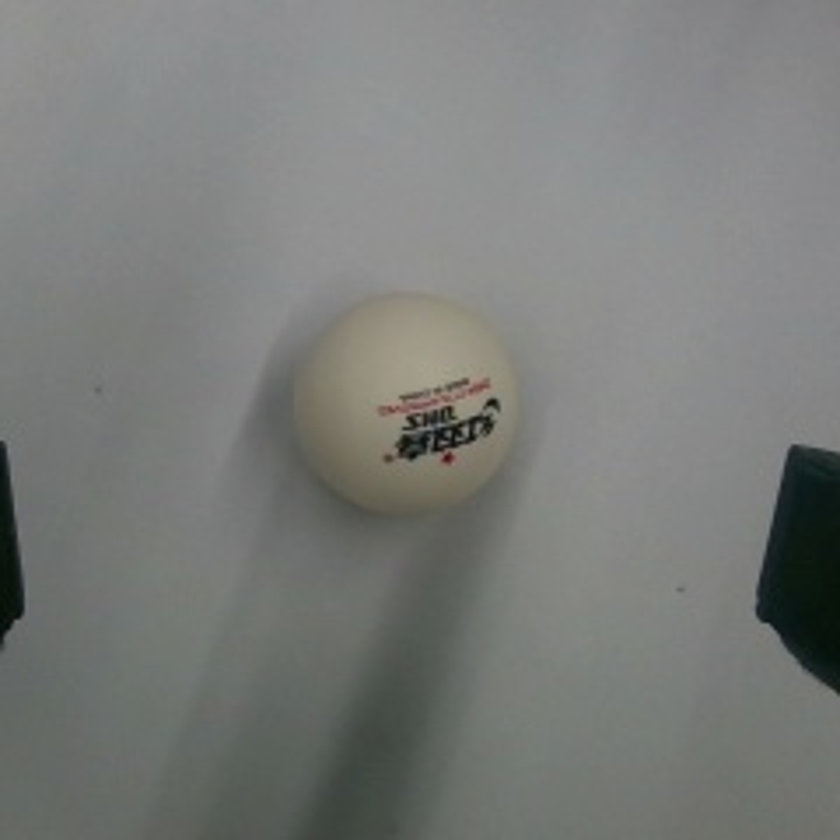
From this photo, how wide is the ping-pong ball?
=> Around 37 millimeters across.
